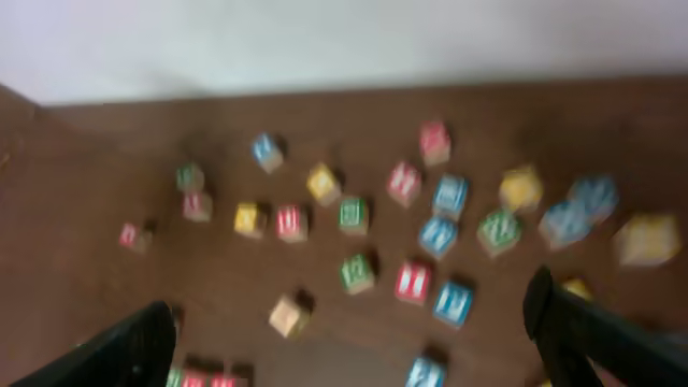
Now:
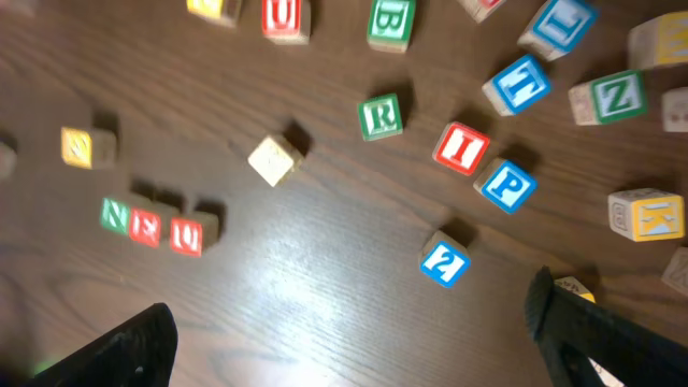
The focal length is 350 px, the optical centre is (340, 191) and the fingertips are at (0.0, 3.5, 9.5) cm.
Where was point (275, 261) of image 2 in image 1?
out of view
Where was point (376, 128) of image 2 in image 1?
[352, 281]
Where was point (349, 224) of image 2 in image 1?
[349, 366]
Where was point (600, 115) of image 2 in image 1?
[493, 245]
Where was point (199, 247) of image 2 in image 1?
out of view
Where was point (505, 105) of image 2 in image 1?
[434, 251]
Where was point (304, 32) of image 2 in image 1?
[304, 233]
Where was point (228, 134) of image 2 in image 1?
[256, 307]
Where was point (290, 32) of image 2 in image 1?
[294, 233]
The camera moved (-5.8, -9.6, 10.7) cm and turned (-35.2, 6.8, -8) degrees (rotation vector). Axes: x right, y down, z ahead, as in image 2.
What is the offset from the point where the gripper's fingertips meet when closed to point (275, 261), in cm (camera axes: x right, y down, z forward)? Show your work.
Same point in image 1: out of view, so can't triangulate
Depth ≈ 33.6 cm
Right of the camera = (x − centre x) × depth / focal length = (275 − 340) × 33.6 / 350 = -6.2 cm
Down from the camera = (y − centre y) × depth / focal length = (261 − 191) × 33.6 / 350 = 6.7 cm
Offset = (right, down, depth) − fingertips = (-6.2, 6.7, 33.6) − (0.0, 3.5, 9.5) = (-6.2, 3.2, 24.1) cm
If I closed now, would that point be between the fingertips? no
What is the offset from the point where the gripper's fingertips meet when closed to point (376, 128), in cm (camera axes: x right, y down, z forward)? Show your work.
Same point in image 1: (352, 281)
Lens distortion: small
Corrected for the turn = (352, 281) rotated by (35.2, -6.8, 8) degrees = (312, 56)
Parallax in y = 56 − 128 = -72 px
Pixels from centre = 56 − 191 = -135 px
Depth = (focal length × move down − pixels from centre × move ahead) / parallax = (350 × (-9.6) − (-135) × 10.7) / (-72) = (-3360 − (-1444.5)) / (-72) = -1915.5 / (-72) = 26.6 cm
Right of the camera = (x − centre x) × depth / focal length = (376 − 340) × 26.6 / 350 = 2.7 cm
Down from the camera = (y − centre y) × depth / focal length = (128 − 191) × 26.6 / 350 = -4.8 cm
Offset = (right, down, depth) − fingertips = (2.7, -4.8, 26.6) − (0.0, 3.5, 9.5) = (2.7, -8.3, 17.1) cm
If I closed now, would that point be between the fingertips? no
